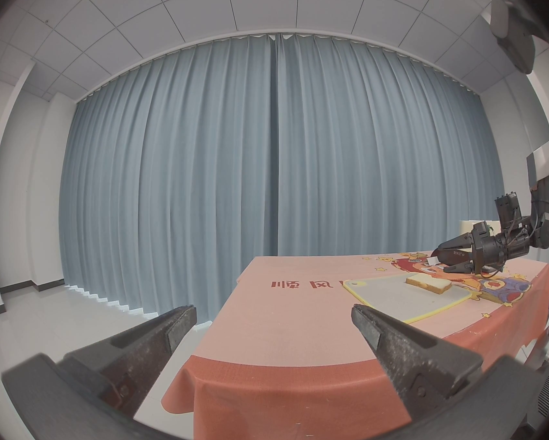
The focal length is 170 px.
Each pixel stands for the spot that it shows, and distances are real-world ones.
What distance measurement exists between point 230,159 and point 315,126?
70.4cm

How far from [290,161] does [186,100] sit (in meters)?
1.120

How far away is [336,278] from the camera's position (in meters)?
0.412

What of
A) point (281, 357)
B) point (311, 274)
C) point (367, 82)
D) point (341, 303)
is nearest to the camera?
point (281, 357)

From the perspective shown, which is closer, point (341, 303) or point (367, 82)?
point (341, 303)

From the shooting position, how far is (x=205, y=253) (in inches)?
48.06

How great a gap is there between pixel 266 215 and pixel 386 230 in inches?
36.23

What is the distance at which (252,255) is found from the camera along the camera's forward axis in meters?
1.174

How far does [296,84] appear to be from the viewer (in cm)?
119.1

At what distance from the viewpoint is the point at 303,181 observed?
1.181 meters

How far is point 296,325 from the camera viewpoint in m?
0.216

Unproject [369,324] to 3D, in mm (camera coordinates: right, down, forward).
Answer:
(52, 56, 74)

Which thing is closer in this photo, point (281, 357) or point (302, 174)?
point (281, 357)

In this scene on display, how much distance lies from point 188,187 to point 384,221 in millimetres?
1513

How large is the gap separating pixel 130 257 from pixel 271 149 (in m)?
1.546

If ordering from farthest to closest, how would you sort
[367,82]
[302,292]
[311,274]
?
1. [367,82]
2. [311,274]
3. [302,292]

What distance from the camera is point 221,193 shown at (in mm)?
1201

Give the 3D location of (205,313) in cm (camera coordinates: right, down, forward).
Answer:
(-57.7, 78.4, 123.1)

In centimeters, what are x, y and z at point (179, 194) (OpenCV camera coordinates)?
(-74.7, -20.7, 121.9)

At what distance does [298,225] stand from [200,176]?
838 mm

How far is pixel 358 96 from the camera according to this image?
118.7 centimetres

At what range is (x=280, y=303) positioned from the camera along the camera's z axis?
284 millimetres

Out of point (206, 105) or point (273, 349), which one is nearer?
point (273, 349)
